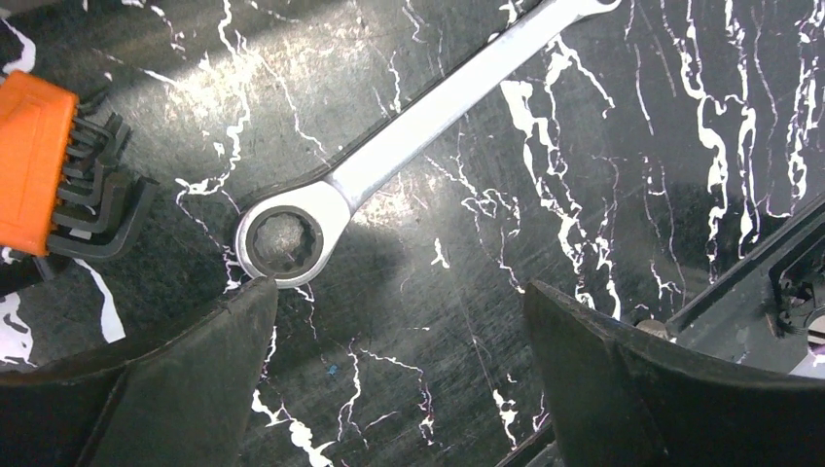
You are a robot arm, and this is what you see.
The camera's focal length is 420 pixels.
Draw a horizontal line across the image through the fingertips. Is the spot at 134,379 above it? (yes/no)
No
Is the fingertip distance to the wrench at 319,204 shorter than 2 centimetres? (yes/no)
No
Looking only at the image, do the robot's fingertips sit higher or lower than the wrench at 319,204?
Lower
